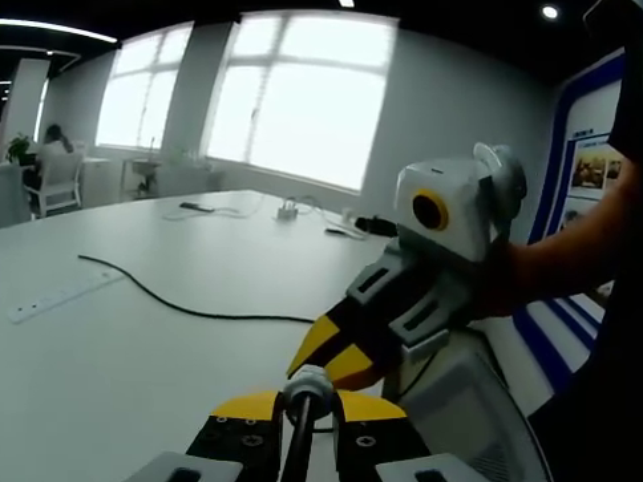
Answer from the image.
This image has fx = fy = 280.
Roughly how far is point (x=327, y=171) from point (x=233, y=148) in the actual scene? -> 1.10 metres
What's the distance from my viewpoint to point (x=182, y=59)? -> 2.76 metres
Pick the farther one: point (x=233, y=148) or point (x=436, y=106). -> point (x=233, y=148)
Tell me the distance between point (x=427, y=227) and point (x=436, y=106). -> 2.41 metres
Is it the case that point (x=255, y=90) lies farther from the camera than point (x=118, y=231)? Yes or no? -> yes
Estimate the camera's range to point (x=327, y=171). -> 2.55 metres
